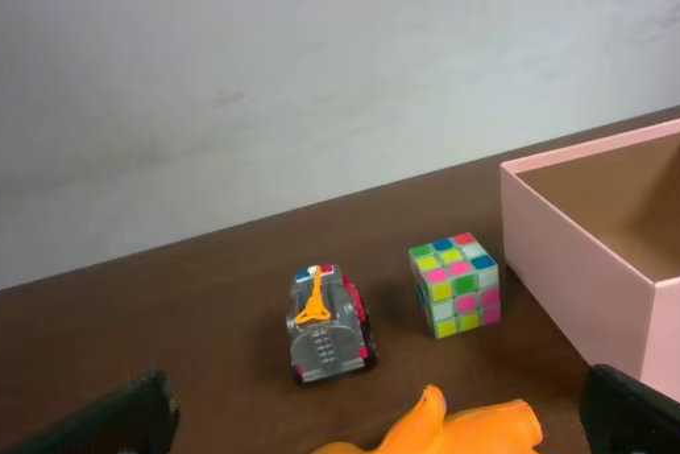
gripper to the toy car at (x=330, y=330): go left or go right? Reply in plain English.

The side of the gripper that the toy car at (x=330, y=330) is on is the left.

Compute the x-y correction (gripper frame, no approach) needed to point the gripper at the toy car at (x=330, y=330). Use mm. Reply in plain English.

In the tool frame, pointing the fingers straight at the toy car at (x=330, y=330) calls for a shift of 35 mm to the left and 111 mm down.

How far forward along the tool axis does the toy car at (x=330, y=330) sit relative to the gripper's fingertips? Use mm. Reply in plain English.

Counting only the direction the gripper points, the toy car at (x=330, y=330) is ahead of the jaw tips by 162 mm.

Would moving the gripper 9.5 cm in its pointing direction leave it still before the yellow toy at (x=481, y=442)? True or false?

false

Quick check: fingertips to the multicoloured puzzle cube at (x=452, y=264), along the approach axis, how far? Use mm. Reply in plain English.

The along-axis distance from the fingertips to the multicoloured puzzle cube at (x=452, y=264) works out to 223 mm.

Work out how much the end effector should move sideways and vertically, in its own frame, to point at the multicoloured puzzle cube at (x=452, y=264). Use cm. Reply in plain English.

The alignment correction needed for the multicoloured puzzle cube at (x=452, y=264) in gripper coordinates is 5.5 cm to the right and 9.4 cm down.

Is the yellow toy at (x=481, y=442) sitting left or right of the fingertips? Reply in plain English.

In the photo, the yellow toy at (x=481, y=442) is found to the right of the gripper.

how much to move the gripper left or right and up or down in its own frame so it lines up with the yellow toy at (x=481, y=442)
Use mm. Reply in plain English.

To center the yellow toy at (x=481, y=442) on the tool axis, the gripper moves 50 mm to the right and 111 mm down.

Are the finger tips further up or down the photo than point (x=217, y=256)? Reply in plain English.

In the photo, the finger tips appear further down.

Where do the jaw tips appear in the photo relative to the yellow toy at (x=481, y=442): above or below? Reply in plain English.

In the photo, the jaw tips are above the yellow toy at (x=481, y=442).

